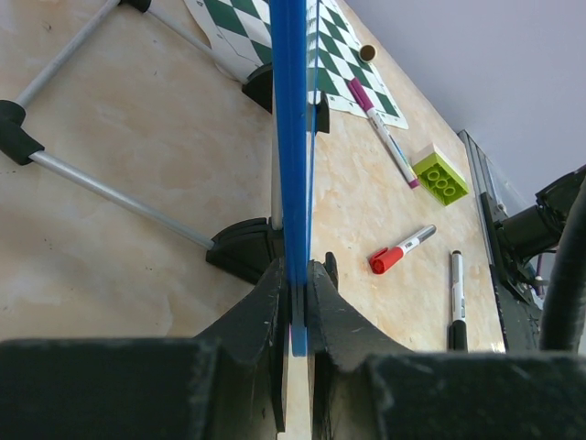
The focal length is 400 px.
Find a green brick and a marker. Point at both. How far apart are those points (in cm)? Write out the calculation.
Green brick: at (441, 181), depth ≈ 46.3 cm
Marker: at (355, 86), depth ≈ 45.3 cm
Difference across the image ≈ 14.8 cm
Depth difference = 46.3 - 45.3 = 1.0 cm
Straight-line distance = sqrt(difference across the image^2 + depth difference^2) = sqrt(14.8^2 + 1.0^2) = 14.8 cm
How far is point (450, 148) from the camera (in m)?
0.641
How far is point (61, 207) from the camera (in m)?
0.154
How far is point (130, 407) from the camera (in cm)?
3.5
